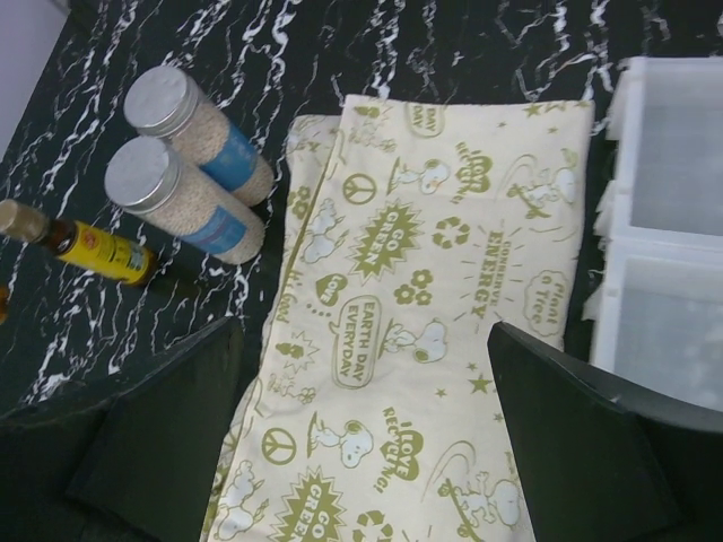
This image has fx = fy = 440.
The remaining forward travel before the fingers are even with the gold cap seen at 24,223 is eighteen centimetres.
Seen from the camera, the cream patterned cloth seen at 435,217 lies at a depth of thirty-eight centimetres.
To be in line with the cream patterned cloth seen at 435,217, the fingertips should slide six centimetres to the right.
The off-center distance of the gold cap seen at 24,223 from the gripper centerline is twenty-seven centimetres to the left.
